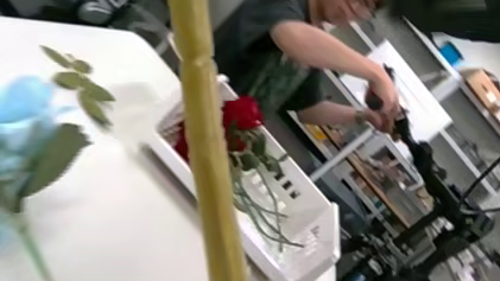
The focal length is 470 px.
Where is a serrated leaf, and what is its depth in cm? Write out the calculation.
Position in the image: (64, 145)
Opposite edges: (20, 198), (79, 128)
Size in pixels = sqrt((79 - 20)**2 + (198 - 128)**2) = 92 px
Actual size ~ 8.0 cm
Distance from the camera = focal length * actual size / size in pixels = 470 * 8.0 / 92 = 40.9 cm
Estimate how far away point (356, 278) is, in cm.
127.8
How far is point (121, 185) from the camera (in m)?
0.601
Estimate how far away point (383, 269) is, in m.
1.290
